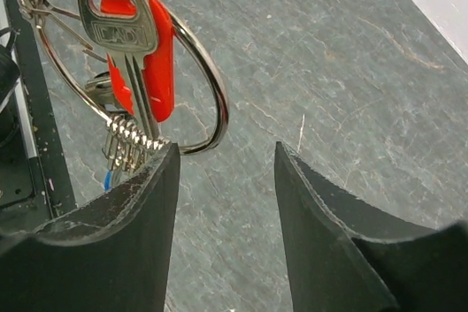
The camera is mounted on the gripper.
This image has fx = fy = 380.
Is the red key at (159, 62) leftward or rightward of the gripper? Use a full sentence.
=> Compared with the jaws, the red key at (159, 62) is off to the left.
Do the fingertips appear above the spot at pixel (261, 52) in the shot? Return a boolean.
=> False.
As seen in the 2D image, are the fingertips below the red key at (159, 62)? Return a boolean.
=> True.
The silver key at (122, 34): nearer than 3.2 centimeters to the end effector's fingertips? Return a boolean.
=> false
